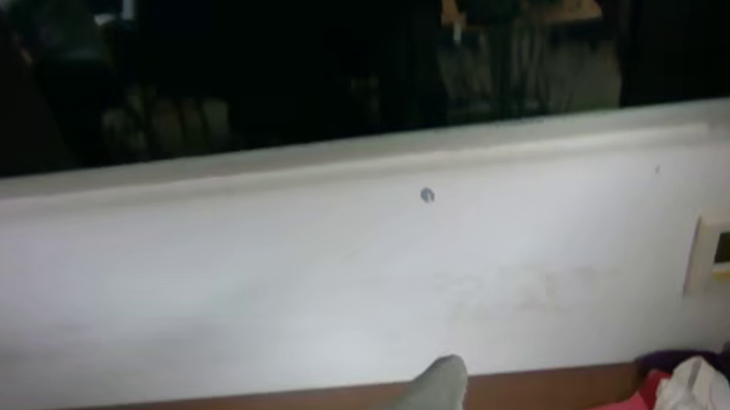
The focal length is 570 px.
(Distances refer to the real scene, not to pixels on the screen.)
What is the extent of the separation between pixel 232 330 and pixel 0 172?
35.8 cm

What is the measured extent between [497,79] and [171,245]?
0.463 metres

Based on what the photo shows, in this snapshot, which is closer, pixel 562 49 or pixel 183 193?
pixel 562 49

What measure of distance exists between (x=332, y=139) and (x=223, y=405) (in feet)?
1.532

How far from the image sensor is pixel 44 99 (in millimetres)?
730

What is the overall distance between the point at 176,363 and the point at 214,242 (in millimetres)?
251

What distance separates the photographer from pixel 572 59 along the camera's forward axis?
65.2 centimetres

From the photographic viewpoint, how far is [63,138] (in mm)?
754

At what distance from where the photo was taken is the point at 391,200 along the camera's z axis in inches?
27.27

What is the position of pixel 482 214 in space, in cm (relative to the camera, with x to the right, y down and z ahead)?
(14.8, 1.2, 69.4)

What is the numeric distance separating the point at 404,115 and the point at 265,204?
0.663 ft

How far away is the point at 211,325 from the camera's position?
0.826 m

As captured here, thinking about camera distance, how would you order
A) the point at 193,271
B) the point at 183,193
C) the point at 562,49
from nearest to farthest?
the point at 562,49
the point at 183,193
the point at 193,271

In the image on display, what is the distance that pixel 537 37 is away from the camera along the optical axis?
643mm

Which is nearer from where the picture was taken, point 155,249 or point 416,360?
point 155,249

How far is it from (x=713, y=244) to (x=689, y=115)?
0.581 ft

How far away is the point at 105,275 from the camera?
78.8 centimetres

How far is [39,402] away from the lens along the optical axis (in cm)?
94.4

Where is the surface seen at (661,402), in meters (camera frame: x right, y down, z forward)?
(0.400, 0.266, 0.704)

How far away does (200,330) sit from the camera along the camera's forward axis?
0.834 m

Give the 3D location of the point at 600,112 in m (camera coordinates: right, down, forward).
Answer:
(0.294, -0.117, 0.682)

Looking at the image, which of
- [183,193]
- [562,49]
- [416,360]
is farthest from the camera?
[416,360]

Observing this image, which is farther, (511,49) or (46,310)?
(46,310)
